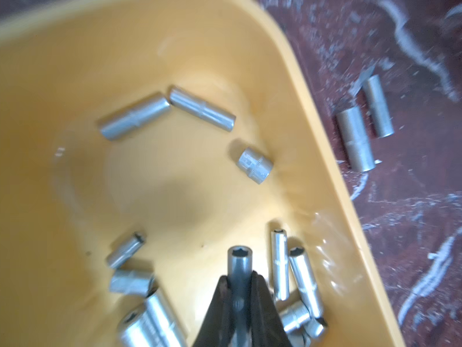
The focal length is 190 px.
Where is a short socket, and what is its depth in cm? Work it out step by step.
Pixel: (257, 166)
Endpoints: (241, 155), (268, 175)
Apparent size = √((268 - 241)² + (175 - 155)²) = 34 px
Actual size ≈ 2.3 cm
Depth = focal length × actual size / apparent size = 190 × 2.3 / 34 = 12.9 cm
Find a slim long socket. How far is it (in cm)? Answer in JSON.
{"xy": [280, 263], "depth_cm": 14.4}
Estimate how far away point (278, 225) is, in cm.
15.3
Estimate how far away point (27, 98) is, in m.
0.094
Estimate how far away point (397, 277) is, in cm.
17.7
